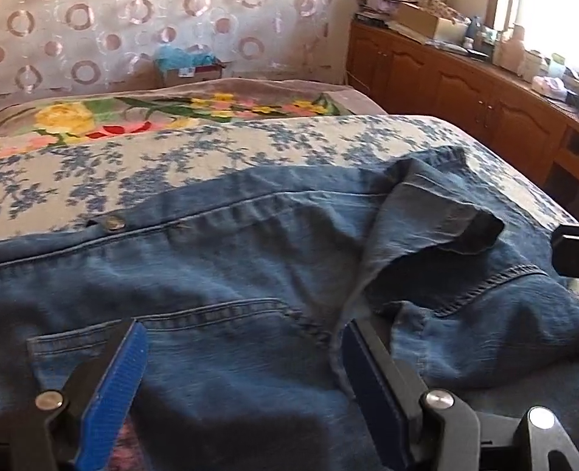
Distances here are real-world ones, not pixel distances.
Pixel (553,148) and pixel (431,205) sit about 1.29 meters from each other.
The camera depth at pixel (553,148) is 1.11 meters.
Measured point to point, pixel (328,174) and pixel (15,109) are 1.29 meters apart.
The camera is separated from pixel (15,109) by 1.00 meters.
